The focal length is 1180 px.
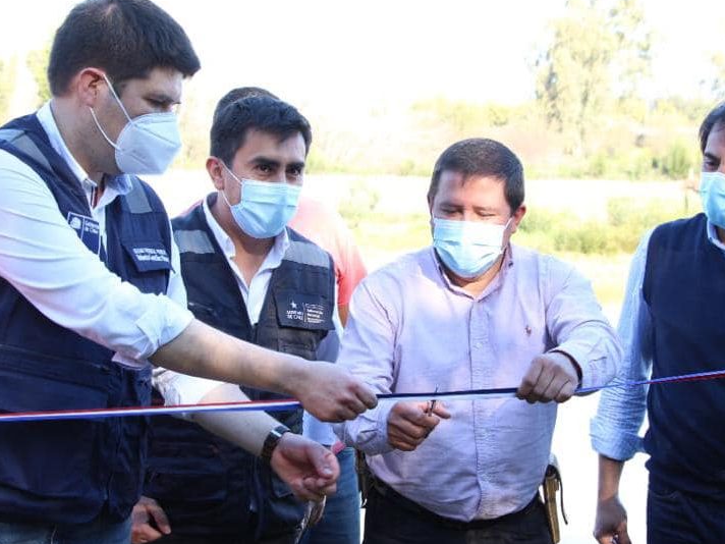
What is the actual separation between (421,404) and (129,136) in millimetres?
1022

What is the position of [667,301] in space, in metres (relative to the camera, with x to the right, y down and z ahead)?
(1.01, 0.10, 3.91)

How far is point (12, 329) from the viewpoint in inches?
105

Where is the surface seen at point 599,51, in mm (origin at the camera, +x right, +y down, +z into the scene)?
(7009, -6526, 35064)

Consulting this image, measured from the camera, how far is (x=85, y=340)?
2.80 meters

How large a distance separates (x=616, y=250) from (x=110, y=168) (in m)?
20.3

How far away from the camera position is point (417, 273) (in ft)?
11.7

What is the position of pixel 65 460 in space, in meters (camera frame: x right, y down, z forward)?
(-0.69, 0.44, 2.76)

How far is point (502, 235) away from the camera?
3573 millimetres

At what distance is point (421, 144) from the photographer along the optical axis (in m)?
33.2

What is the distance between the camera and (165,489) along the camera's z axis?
370 cm

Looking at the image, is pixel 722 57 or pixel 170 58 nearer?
pixel 170 58

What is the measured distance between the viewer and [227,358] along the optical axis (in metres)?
2.87

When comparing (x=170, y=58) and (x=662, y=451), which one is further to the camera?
(x=662, y=451)

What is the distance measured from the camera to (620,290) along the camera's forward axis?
56.9 feet

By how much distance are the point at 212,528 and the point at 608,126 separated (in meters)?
31.3

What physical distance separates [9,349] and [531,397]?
1.33m

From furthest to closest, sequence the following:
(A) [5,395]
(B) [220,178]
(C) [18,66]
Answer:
(C) [18,66]
(B) [220,178]
(A) [5,395]

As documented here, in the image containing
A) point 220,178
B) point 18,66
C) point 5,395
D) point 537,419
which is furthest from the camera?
point 18,66

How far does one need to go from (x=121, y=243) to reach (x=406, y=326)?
89cm

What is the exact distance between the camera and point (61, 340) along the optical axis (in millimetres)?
2754

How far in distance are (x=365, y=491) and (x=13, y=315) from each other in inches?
52.7

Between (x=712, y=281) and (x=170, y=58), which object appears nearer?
(x=170, y=58)
